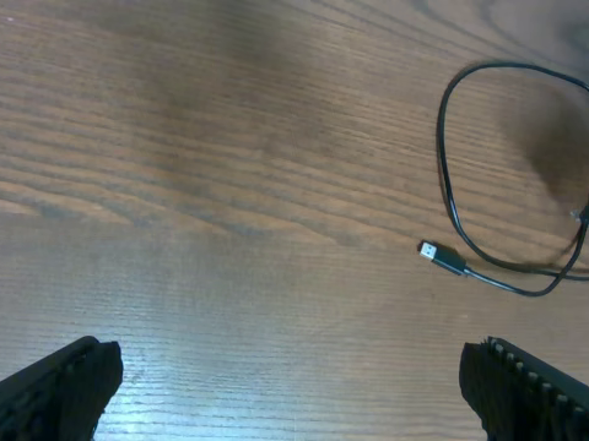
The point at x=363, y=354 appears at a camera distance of 13 in.
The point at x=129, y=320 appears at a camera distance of 11 in.
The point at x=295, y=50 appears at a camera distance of 13 in.
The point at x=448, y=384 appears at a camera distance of 14 in.
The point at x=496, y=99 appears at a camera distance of 15 in.
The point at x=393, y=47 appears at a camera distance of 14 in.
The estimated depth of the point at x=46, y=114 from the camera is 11 in.
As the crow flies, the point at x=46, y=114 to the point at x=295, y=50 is 8 in.
